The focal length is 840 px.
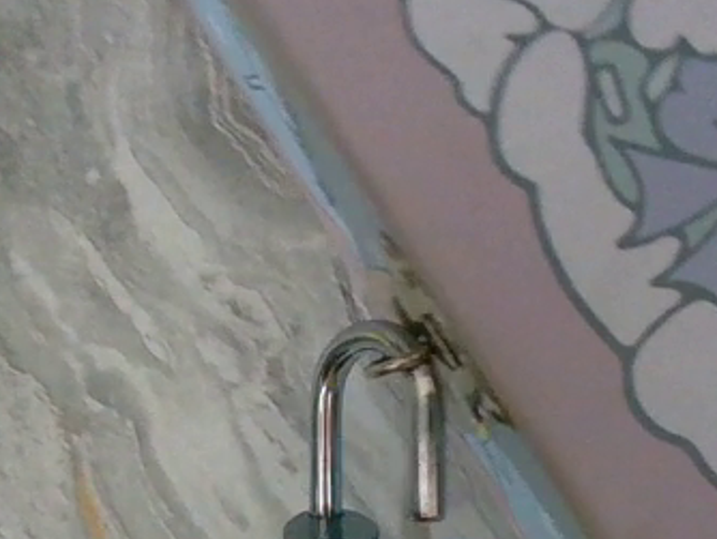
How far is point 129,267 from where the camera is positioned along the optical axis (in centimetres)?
14.3

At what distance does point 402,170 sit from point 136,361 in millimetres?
55

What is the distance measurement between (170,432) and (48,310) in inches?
1.18

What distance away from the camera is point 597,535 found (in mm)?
134

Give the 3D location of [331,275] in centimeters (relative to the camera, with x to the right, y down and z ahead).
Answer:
(-0.5, 0.1, 14.4)

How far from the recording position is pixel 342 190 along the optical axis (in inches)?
5.67

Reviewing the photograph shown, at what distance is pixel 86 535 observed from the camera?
136 millimetres

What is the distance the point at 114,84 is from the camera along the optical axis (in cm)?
14.9

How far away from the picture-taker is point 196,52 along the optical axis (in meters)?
0.150

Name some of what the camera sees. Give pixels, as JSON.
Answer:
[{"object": "silver shackle", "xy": [361, 346]}, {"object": "tin", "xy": [664, 155]}]

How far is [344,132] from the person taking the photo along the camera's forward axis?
144mm

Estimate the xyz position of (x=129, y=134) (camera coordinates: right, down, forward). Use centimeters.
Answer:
(-4.0, -2.3, 14.7)

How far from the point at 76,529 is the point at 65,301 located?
0.127ft

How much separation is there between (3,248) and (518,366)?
0.090 metres

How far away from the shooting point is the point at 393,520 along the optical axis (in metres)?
0.137
